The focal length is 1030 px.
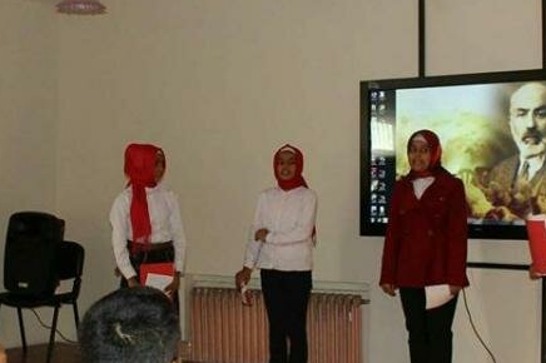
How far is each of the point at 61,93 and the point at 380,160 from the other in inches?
123

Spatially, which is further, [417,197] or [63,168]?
[63,168]

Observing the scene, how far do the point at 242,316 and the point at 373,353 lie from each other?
3.41 ft

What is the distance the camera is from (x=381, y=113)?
271 inches

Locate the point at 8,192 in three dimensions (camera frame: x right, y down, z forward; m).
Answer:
(-2.15, 0.09, 8.25)

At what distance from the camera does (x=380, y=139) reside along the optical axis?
689 centimetres

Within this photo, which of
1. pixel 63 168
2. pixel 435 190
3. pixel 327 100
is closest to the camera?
pixel 435 190

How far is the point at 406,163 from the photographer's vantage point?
6.75 metres

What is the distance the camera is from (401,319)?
22.4 feet

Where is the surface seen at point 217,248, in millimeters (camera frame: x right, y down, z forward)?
(-418, 501, 7715)

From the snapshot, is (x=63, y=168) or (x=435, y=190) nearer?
(x=435, y=190)

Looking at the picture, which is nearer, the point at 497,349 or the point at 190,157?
the point at 497,349

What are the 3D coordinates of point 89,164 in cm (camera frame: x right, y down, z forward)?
(-152, -14, 846)

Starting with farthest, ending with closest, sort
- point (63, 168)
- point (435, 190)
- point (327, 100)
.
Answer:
1. point (63, 168)
2. point (327, 100)
3. point (435, 190)

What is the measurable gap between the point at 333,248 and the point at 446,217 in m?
1.46

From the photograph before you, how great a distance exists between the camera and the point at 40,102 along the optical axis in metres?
8.52

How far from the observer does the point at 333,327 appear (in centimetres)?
701

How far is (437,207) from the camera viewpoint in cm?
581

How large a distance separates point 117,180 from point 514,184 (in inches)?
130

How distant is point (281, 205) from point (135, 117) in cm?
240

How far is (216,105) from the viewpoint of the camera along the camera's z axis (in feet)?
25.4

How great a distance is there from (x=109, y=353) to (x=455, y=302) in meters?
4.01

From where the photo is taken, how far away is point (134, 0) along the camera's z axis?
323 inches
